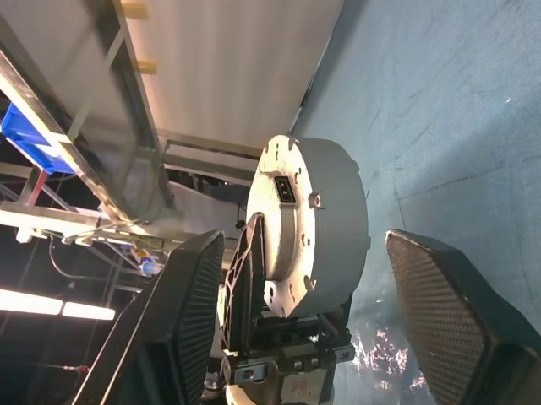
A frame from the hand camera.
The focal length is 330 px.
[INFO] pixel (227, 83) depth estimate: 0.872 metres
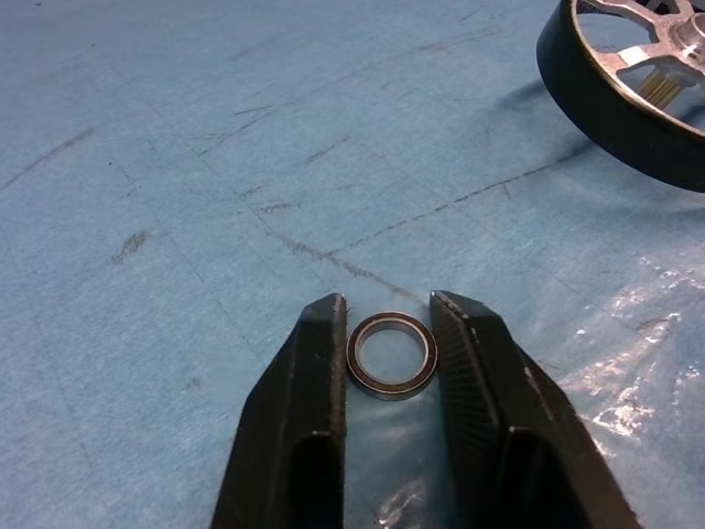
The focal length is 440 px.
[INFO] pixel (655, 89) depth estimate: 0.135 metres
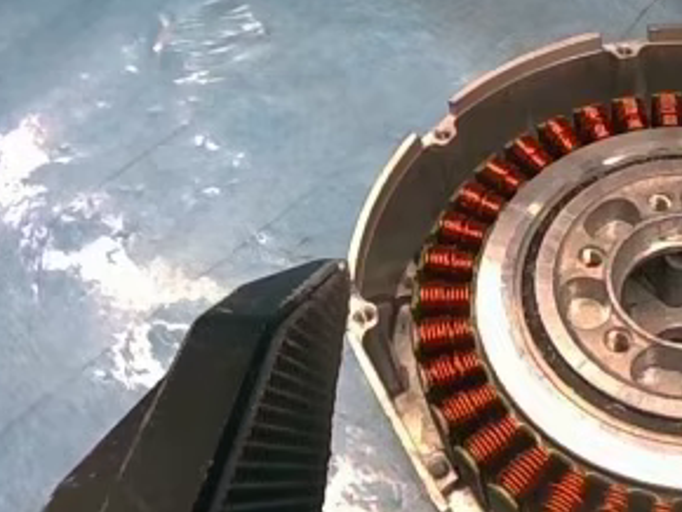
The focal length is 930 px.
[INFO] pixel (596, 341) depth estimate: 0.124 metres
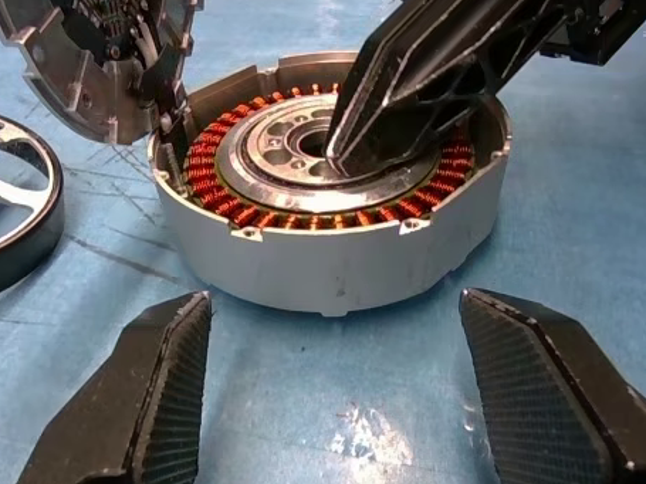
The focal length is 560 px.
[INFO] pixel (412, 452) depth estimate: 0.108 metres
